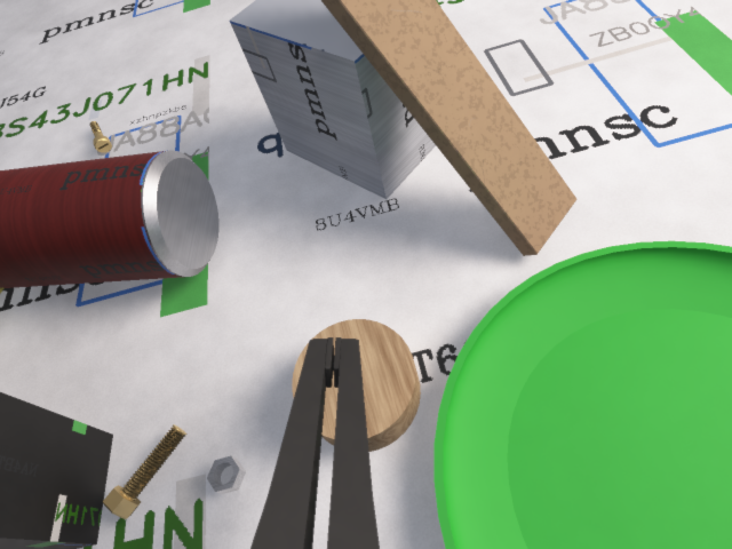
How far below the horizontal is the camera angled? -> 56°
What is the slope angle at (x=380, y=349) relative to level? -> 0°
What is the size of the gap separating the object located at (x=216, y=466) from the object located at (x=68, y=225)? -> 9 centimetres
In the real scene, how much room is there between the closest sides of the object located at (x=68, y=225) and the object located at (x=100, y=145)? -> 7 centimetres
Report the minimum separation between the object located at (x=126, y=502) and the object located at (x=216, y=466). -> 2 centimetres
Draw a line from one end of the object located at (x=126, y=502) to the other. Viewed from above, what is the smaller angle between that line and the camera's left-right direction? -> 56°
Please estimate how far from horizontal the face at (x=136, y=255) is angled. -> 74°
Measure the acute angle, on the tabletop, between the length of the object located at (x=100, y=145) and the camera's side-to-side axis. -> 58°
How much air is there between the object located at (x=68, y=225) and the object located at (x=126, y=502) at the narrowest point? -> 7 centimetres
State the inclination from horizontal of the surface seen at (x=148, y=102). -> 0°
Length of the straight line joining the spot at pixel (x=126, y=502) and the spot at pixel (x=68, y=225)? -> 13 centimetres
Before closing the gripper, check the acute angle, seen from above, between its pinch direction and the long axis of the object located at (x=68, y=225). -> 3°
